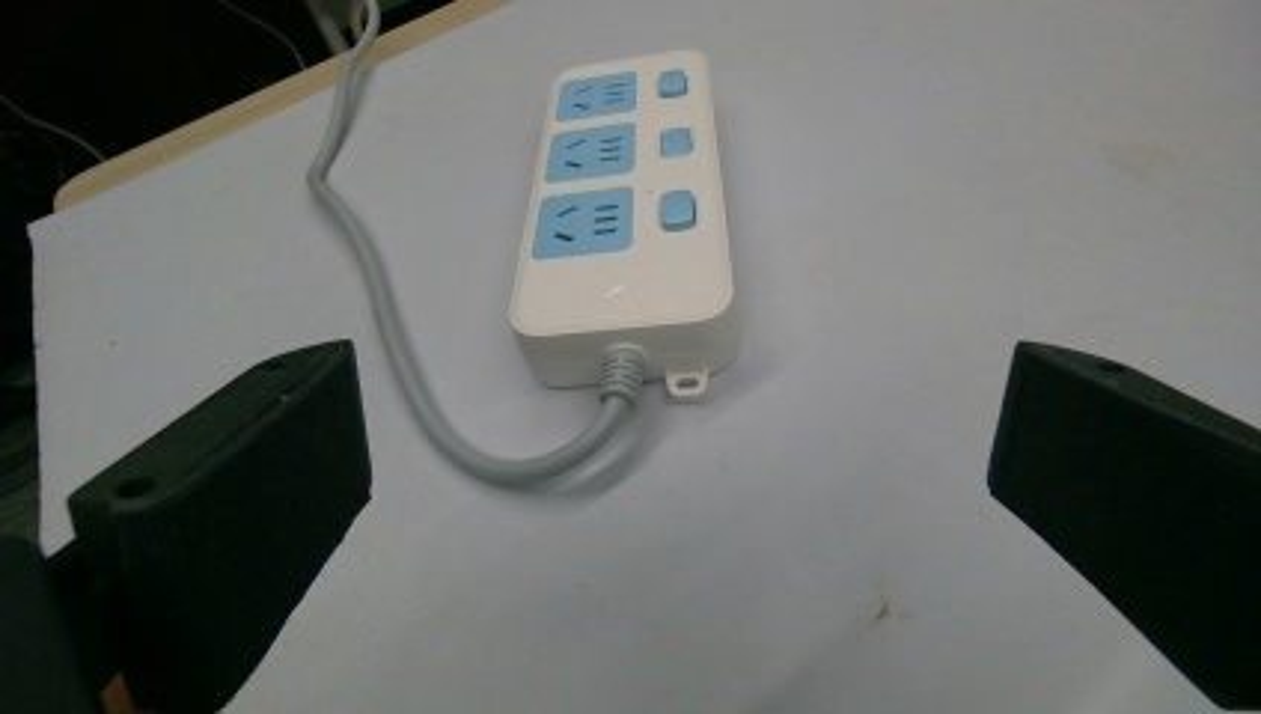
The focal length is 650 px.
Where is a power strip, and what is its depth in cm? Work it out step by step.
Position in the image: (623, 263)
Edge pixels: (521, 245), (725, 221)
Apparent size = sqrt((725 - 521)**2 + (245 - 221)**2) = 205 px
Real size ~ 7.0 cm
Depth = focal length * real size / apparent size = 650 * 7.0 / 205 = 22.2 cm
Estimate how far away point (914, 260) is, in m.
0.23
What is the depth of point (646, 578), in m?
0.17
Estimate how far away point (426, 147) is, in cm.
33.1
